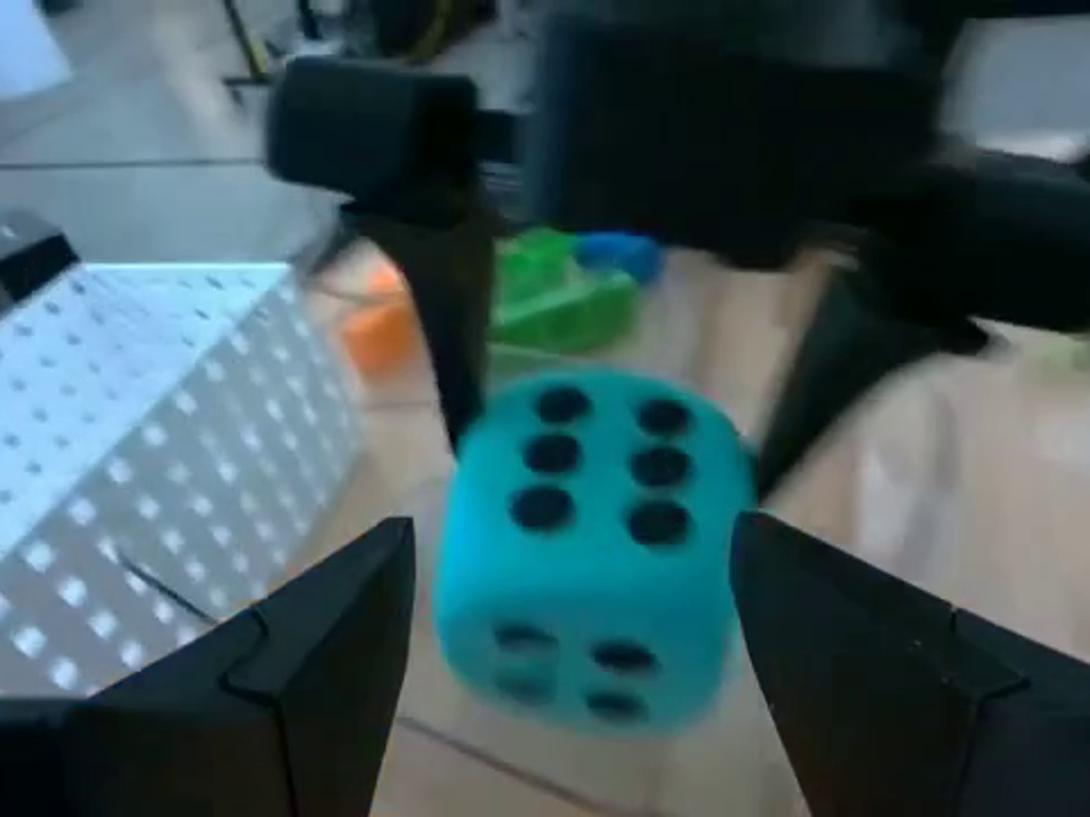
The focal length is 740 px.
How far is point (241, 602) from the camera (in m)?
0.334
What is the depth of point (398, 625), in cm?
9.3
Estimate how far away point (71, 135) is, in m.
4.697
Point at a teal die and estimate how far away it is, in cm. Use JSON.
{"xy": [602, 479], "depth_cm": 18.8}
